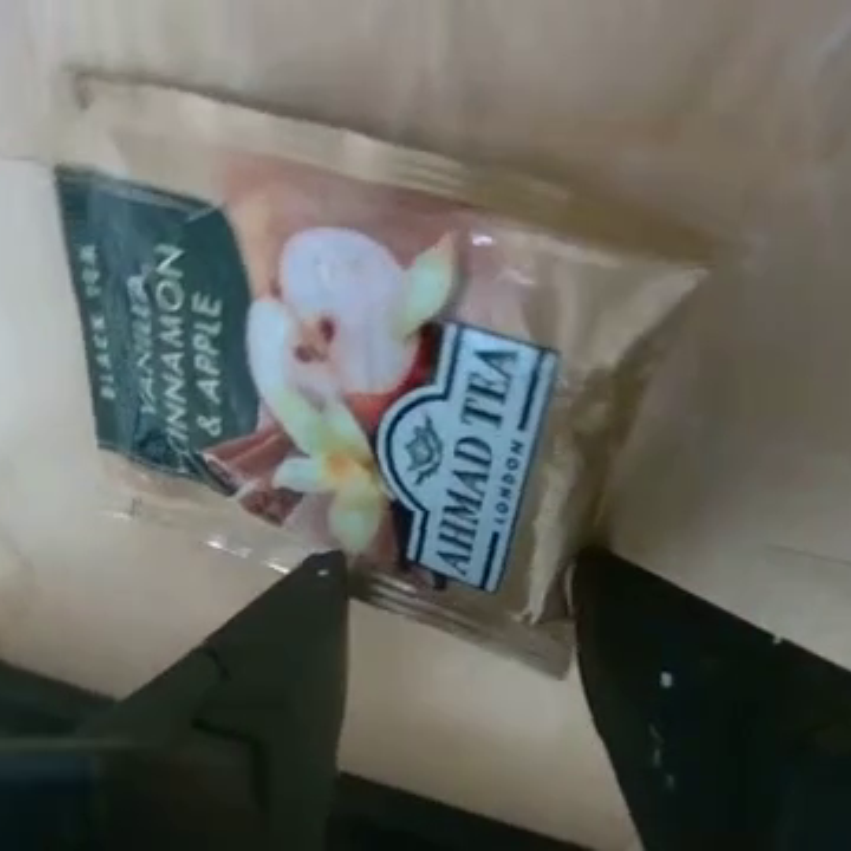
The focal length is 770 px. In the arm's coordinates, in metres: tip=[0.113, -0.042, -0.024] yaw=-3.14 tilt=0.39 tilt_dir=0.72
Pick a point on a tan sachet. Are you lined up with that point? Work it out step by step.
Tan sachet: at (374, 315)
Where the gripper would land: (455, 566)
Offset right in the picture ≈ -0.010 m
Offset up in the picture ≈ 0.041 m
Picture right, in the arm's axes = (cos(yaw), sin(yaw)) = (cos(-3.14), sin(-3.14)) = (-1.000, -0.002)
Picture up, in the arm's axes = (-sin(yaw), cos(yaw)) = (0.002, -1.000)
Move = offset right · picture right + offset up · picture up = -0.010 · (-1.000, -0.002) + 0.041 · (0.002, -1.000) = (0.010, -0.041) m
New position = tip + move = (0.113, -0.042) + (0.010, -0.041) = (0.123, -0.083) m
Length of the move = √(0.010² + (-0.041)²) = 0.042 m
Lined up (within 0.02 m)? 0.042 ≥ 0.02, so no
